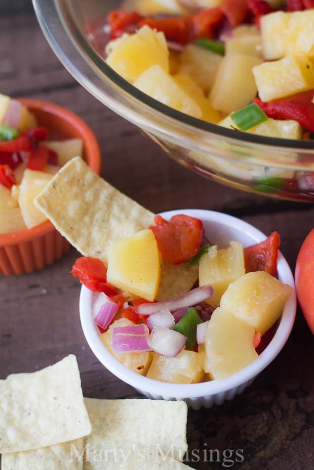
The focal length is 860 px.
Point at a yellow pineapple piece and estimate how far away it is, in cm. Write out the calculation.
Position in the image: (228, 344)
Edges: (225, 378), (229, 311)
Size in the image = sqrt((229 - 225)^2 + (378 - 311)^2) = 67 px
Physical size ≈ 2.7 cm
Depth = focal length * physical size / size in the image = 860 * 2.7 / 67 = 34.7 cm
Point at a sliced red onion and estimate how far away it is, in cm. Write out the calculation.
Position in the image: (178, 300)
Edges: (136, 312), (213, 291)
Size in the image = sqrt((213 - 136)^2 + (312 - 291)^2) = 80 px
Physical size ≈ 3.4 cm
Depth = focal length * physical size / size in the image = 860 * 3.4 / 80 = 36.5 cm
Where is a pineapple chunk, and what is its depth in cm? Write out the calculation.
Position in the image: (271, 130)
Edges: (218, 123), (301, 134)
Size in the image = sqrt((301 - 218)^2 + (134 - 123)^2) = 84 px
Physical size ≈ 3.6 cm
Depth = focal length * physical size / size in the image = 860 * 3.6 / 84 = 36.9 cm
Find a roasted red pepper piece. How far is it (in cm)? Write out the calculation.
Position in the image: (178, 237)
Edges: (149, 228), (200, 242)
Size in the image = sqrt((200 - 149)^2 + (242 - 228)^2) = 53 px
Physical size ≈ 2.3 cm
Depth = focal length * physical size / size in the image = 860 * 2.3 / 53 = 37.3 cm
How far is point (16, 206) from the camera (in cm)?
41.0
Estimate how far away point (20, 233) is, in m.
0.399
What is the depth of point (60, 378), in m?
0.373
